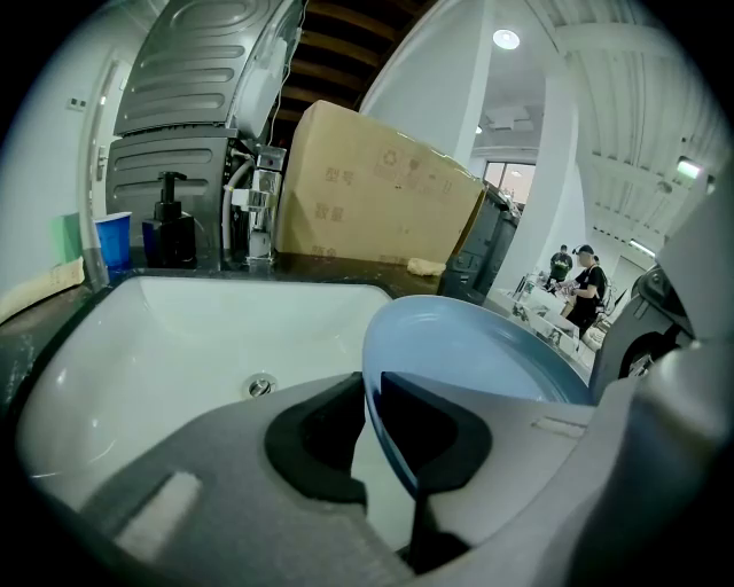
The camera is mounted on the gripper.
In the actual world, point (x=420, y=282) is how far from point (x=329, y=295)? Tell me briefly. As the crow flies, point (x=420, y=282) to point (x=329, y=295) is 7.9 inches.
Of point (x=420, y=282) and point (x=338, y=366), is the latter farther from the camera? Nope.
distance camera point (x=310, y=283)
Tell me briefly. From where the picture was taken, point (x=310, y=283) is about 10.8 inches away.
